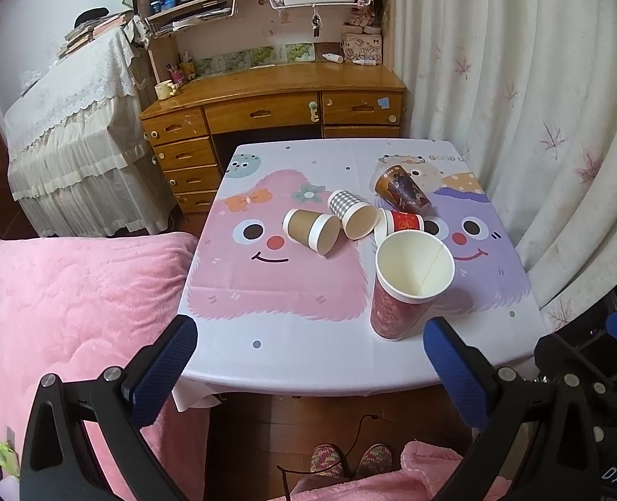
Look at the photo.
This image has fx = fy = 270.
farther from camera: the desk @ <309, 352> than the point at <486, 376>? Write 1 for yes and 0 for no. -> 1
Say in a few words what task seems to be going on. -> Gathering or stacking paper cups
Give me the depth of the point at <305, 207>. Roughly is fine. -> approximately 58 centimetres
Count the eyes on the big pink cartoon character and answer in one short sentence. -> The big pink cartoon character has two eyes.
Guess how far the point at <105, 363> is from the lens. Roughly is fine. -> approximately 49 centimetres
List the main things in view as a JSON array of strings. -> ["paper cups", "table with a printed tablecloth", "wooden desk with drawers", "white curtain with leaf pattern", "pink blanket", "white lace cover", "person's feet", "gripper fingers"]
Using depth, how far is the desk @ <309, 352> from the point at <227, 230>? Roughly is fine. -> approximately 31 centimetres
